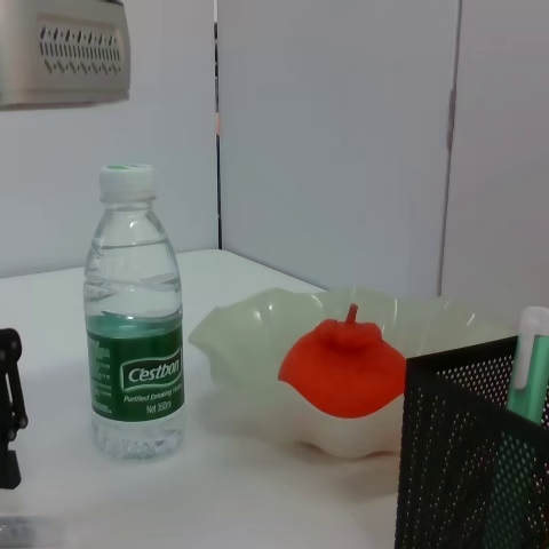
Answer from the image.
Question: Edge to edge, how wide is the bottle (centimetres)?
Answer: 5.7

Question: depth check: the orange vs the fruit plate, which is farther
Answer: fruit plate

Question: Can you tell how far the bottle is from the camera (centimetres)?
Answer: 40.0

Question: What's the span of the bottle along its longest direction (centimetres)?
Answer: 17.7

